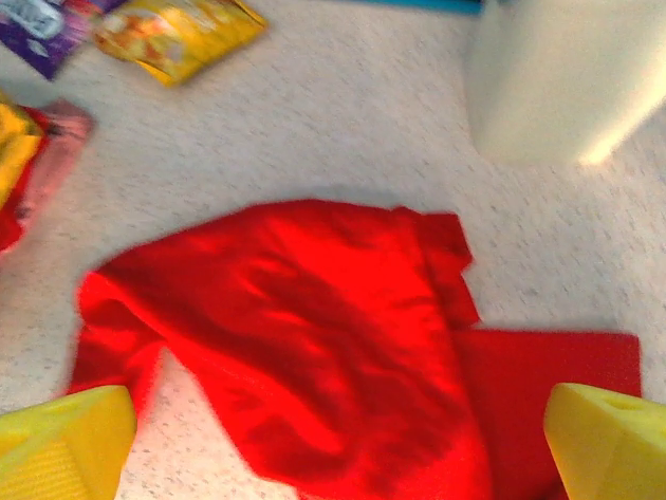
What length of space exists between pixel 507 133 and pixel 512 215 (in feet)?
0.21

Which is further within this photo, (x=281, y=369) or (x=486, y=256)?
(x=486, y=256)

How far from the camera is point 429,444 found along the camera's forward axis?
0.792 feet

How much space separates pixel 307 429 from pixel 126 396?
0.540 ft

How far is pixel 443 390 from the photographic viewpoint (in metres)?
0.26

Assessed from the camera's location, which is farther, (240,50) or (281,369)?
(240,50)

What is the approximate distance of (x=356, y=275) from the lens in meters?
0.27

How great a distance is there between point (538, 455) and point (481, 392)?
53 millimetres

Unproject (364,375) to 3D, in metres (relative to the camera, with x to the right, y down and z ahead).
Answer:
(0.019, 0.078, 0.255)

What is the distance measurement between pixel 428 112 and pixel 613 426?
0.35 metres

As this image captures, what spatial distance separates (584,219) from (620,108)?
0.09 meters

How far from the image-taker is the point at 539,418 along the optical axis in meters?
0.27

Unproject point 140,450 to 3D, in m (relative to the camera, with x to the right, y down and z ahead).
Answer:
(-0.135, 0.141, 0.287)

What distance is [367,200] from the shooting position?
0.35 meters

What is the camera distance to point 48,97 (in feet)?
1.36

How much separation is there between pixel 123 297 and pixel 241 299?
0.07m

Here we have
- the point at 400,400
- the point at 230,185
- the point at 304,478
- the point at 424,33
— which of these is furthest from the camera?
the point at 424,33

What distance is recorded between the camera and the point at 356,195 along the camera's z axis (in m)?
0.35

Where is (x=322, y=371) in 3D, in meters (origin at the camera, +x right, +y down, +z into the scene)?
(-0.006, 0.074, 0.250)

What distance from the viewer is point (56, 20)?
16.55 inches

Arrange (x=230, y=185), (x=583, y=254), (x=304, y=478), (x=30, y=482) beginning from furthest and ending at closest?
1. (x=230, y=185)
2. (x=583, y=254)
3. (x=304, y=478)
4. (x=30, y=482)

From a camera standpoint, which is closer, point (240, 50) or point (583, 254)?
point (583, 254)

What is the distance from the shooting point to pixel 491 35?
0.29 m
